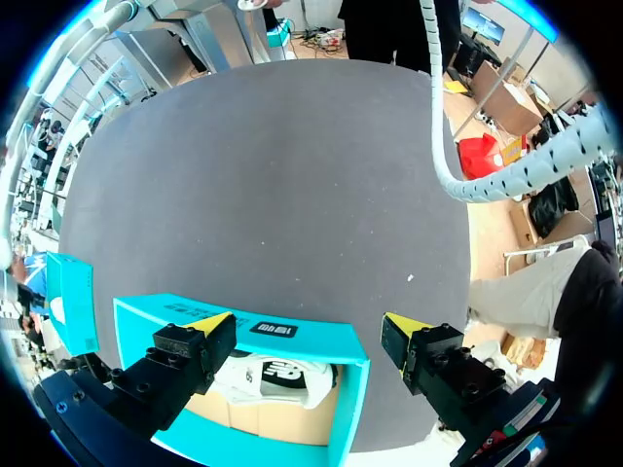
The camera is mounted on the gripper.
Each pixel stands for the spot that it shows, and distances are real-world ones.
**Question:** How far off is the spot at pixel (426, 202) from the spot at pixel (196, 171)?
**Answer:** A string stretched from the spot at pixel (196, 171) to the spot at pixel (426, 202) would measure 0.466 m.

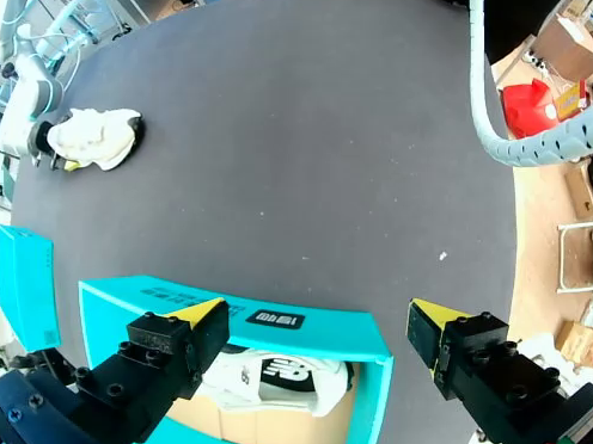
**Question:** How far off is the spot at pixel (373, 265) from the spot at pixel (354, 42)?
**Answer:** A string stretched from the spot at pixel (354, 42) to the spot at pixel (373, 265) would measure 0.374 m.

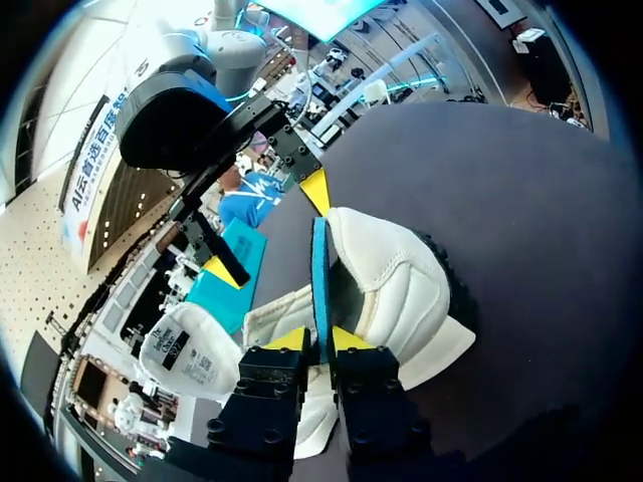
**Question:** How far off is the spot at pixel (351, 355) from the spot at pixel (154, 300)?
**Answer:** A string stretched from the spot at pixel (154, 300) to the spot at pixel (351, 355) would measure 6.851 m.

